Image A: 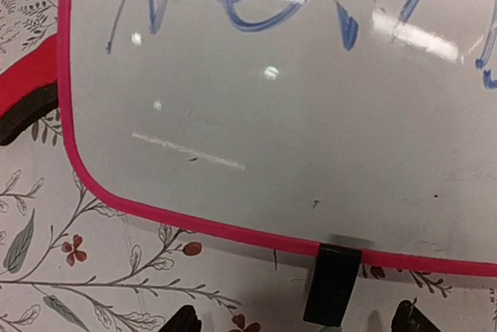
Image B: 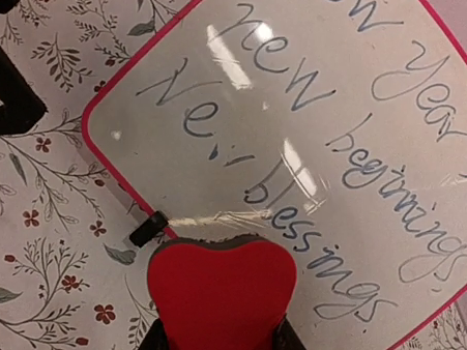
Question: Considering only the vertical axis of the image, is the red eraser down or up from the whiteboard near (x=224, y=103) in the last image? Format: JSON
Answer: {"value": "down"}

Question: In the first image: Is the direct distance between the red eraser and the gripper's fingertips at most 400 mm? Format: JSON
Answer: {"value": true}

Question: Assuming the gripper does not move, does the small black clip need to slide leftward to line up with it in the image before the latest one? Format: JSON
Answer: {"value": true}

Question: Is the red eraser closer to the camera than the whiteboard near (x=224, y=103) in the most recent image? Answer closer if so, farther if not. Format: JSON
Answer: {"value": "closer"}

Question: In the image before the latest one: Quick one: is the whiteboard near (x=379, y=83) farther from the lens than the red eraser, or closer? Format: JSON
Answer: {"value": "closer"}

